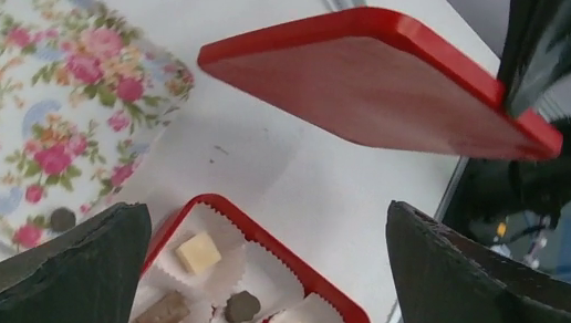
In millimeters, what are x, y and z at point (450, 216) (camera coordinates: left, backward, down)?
(-197, -580, 65)

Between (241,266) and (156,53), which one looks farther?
(156,53)

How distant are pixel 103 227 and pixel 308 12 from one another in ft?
1.643

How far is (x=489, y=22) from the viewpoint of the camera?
0.807m

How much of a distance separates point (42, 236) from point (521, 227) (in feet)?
1.829

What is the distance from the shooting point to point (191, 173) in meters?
0.424

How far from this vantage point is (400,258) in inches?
5.40

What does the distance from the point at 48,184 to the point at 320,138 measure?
0.272m

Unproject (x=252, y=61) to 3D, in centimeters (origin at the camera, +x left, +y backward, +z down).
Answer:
(1.9, -28.3, -5.9)

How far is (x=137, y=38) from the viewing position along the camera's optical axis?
0.429 meters

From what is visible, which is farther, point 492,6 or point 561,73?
point 492,6

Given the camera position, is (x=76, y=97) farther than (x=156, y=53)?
No

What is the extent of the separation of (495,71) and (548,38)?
579 millimetres

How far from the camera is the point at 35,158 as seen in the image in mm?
357

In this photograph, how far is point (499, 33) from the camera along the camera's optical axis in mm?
812

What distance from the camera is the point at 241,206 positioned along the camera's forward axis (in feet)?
1.440

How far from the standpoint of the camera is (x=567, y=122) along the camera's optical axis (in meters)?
0.506

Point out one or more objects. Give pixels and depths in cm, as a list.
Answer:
- raised lid [370,84]: 26.3 cm
- cream square [198,251]: 38.2 cm
